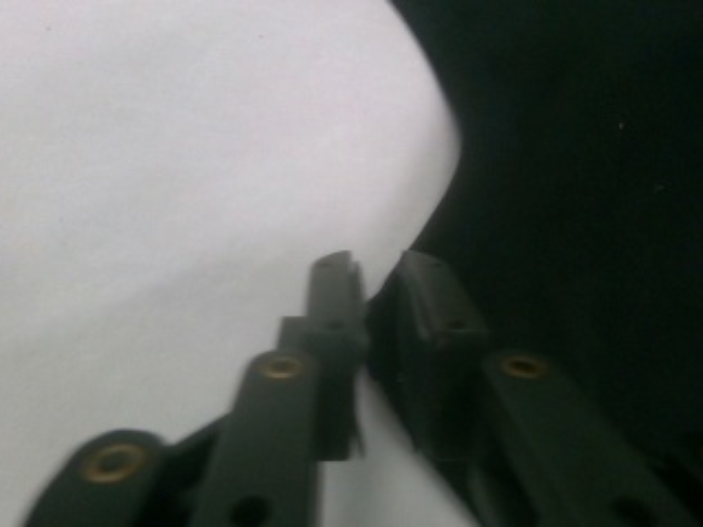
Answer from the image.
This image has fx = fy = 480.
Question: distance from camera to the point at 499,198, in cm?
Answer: About 16 centimeters from the camera.

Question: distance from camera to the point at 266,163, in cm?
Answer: About 14 centimeters from the camera.

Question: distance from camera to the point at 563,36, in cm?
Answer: About 19 centimeters from the camera.

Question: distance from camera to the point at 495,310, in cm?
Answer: About 14 centimeters from the camera.

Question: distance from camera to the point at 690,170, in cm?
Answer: About 18 centimeters from the camera.

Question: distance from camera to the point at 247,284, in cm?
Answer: About 13 centimeters from the camera.

